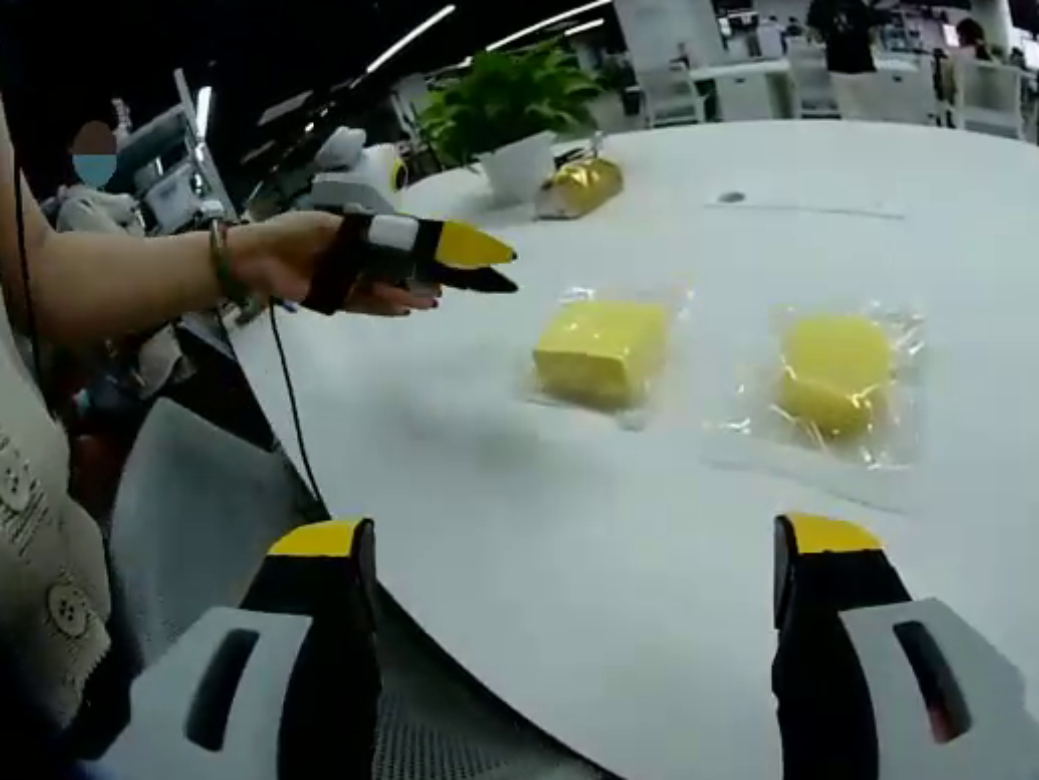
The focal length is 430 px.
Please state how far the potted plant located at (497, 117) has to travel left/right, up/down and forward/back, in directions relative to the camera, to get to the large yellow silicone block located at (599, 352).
right 16 centimeters; down 42 centimeters; back 42 centimeters
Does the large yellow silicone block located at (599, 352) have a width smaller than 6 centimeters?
no
